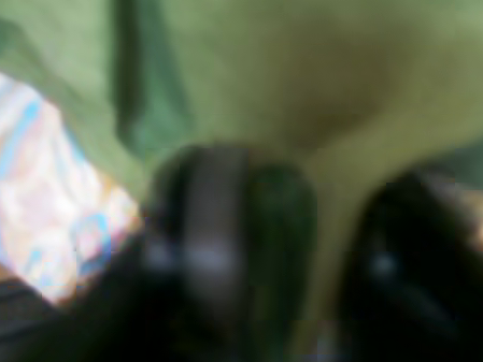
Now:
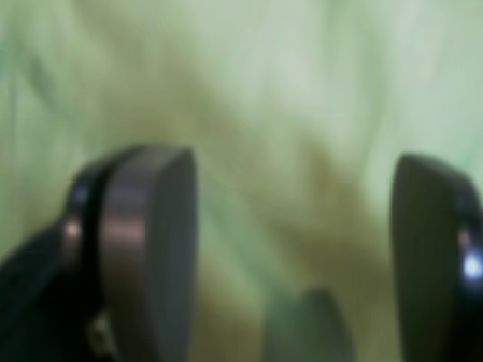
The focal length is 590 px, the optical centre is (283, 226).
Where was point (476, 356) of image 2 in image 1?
on the gripper
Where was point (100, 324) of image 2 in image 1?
on the gripper
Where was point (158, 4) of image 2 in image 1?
out of view
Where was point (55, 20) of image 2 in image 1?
out of view
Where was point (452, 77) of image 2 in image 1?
out of view
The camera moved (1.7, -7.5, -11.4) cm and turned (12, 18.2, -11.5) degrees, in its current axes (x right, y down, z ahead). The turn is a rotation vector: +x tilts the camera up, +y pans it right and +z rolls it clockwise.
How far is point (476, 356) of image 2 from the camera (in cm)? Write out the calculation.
Same point in image 1: it moves with the camera, so can't triangulate
Depth ~ 8.8 cm
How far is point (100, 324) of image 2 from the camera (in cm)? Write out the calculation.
Same point in image 1: it moves with the camera, so can't triangulate
Depth ~ 9.0 cm
